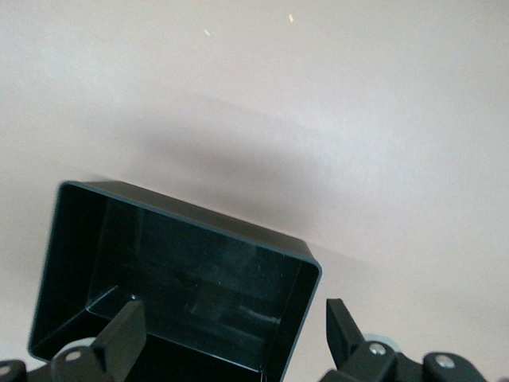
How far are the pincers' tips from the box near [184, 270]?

About 0.302 meters

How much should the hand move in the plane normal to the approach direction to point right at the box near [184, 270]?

0.092 meters left and 0.087 meters down

